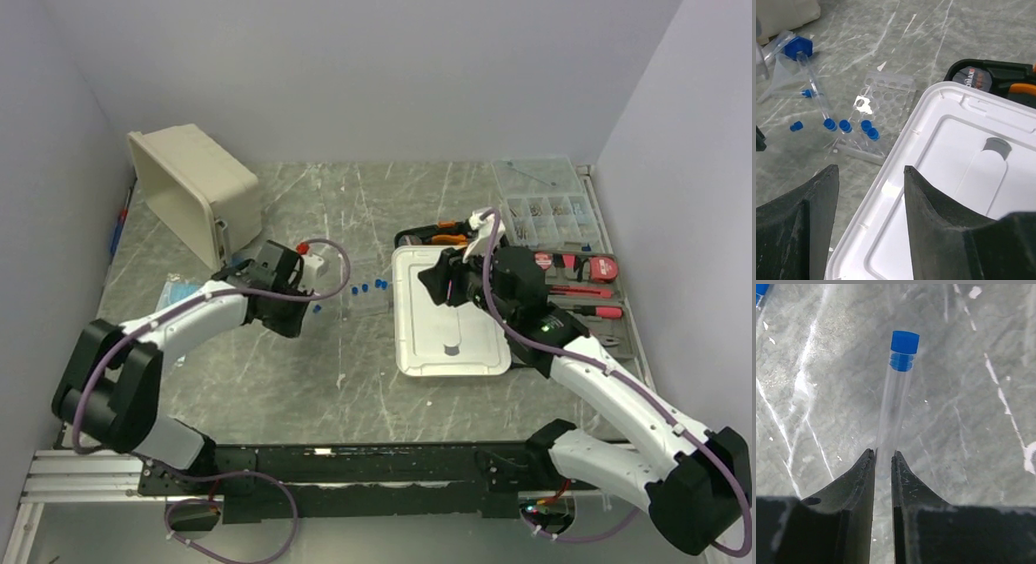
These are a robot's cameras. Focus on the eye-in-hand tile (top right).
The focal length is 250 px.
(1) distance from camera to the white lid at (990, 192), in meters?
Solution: About 0.292 m.
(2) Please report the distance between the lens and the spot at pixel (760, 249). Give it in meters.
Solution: About 0.051 m.
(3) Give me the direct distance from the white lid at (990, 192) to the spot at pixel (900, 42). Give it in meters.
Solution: About 0.294 m.
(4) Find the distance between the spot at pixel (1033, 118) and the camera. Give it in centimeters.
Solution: About 30.7 cm.
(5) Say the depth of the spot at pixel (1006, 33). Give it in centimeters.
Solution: About 40.8 cm.
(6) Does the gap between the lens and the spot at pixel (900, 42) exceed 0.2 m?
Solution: Yes.
